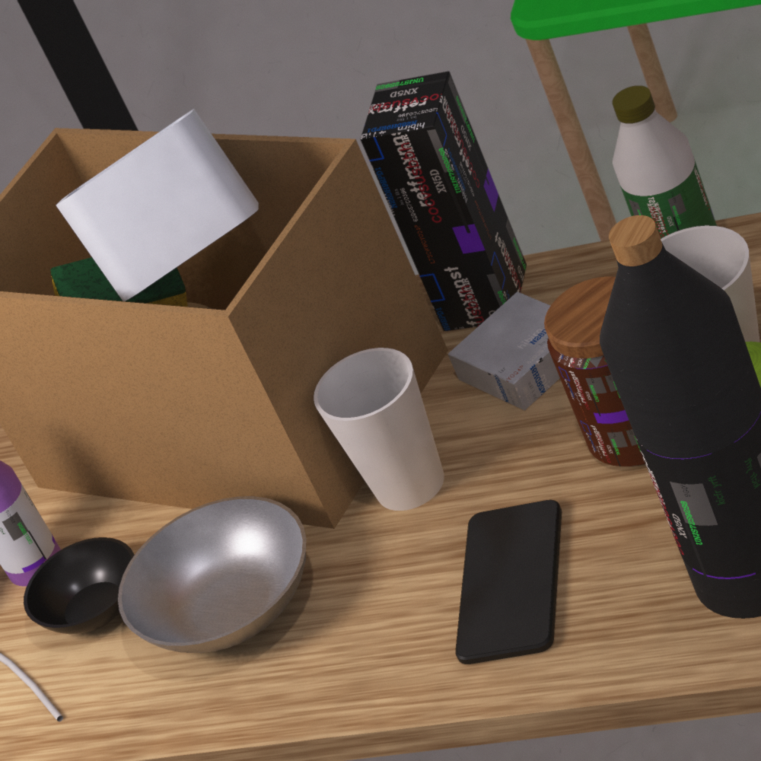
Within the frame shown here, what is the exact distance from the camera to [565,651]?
5.877 ft

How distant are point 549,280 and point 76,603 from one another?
46.4 cm

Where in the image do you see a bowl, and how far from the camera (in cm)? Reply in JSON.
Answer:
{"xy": [78, 586], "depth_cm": 201.5}

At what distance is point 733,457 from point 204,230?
47.1 cm

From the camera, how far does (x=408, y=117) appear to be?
1.98 meters

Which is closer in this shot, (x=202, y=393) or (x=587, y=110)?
(x=202, y=393)

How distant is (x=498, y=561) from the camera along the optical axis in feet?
6.13

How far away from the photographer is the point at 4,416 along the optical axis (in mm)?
2081

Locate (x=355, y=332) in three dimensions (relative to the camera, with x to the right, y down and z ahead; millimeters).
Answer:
(-19, -36, 1973)

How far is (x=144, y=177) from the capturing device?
75.41 inches

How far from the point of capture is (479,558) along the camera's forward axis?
187.9cm

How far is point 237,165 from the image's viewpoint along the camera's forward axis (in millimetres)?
2031

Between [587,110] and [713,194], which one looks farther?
[587,110]

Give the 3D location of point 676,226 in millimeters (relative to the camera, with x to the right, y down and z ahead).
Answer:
(228, -119, 1985)

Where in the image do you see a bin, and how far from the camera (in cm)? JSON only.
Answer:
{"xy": [158, 205], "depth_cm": 191.9}

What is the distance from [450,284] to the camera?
206.9 cm

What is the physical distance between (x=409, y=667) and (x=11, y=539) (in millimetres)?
367

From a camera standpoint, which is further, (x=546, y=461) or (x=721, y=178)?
(x=721, y=178)

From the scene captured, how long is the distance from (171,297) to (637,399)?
51.1 centimetres
